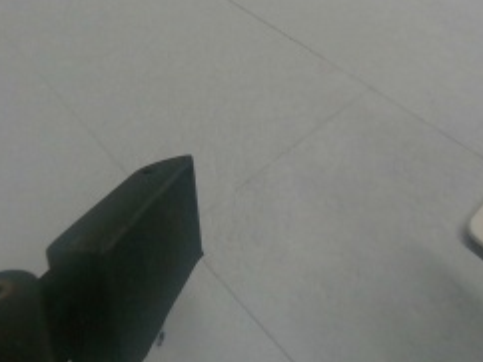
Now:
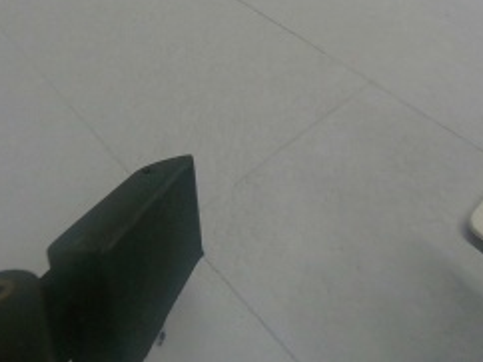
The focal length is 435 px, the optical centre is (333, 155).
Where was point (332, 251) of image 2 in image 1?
[332, 256]
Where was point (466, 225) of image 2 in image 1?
[464, 230]
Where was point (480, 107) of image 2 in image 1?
[478, 113]
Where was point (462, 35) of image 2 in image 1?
[461, 41]
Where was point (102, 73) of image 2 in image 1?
[104, 78]
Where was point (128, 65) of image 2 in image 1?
[130, 70]
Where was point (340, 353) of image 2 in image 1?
[339, 357]
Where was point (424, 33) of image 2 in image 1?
[423, 39]
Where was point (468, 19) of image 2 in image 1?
[467, 25]
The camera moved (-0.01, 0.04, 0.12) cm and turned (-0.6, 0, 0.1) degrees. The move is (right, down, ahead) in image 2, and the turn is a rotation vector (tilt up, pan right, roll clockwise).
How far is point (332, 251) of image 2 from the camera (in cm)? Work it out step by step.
Match in image 1: (332, 256)
Lens distortion: small
With the camera's turn undone = (332, 256) rotated by (0.6, 0, -0.1) degrees = (332, 251)
Shift in x = 332 - 332 = 0 px, too small to triangulate
Depth ≈ 13.3 cm
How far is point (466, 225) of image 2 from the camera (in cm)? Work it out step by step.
Match in image 1: (464, 230)
Lens distortion: small
With the camera's turn undone = (464, 230) rotated by (0.6, 0, -0.1) degrees = (464, 225)
Shift in x = 464 - 466 = -2 px, too small to triangulate
Depth ≈ 13.8 cm
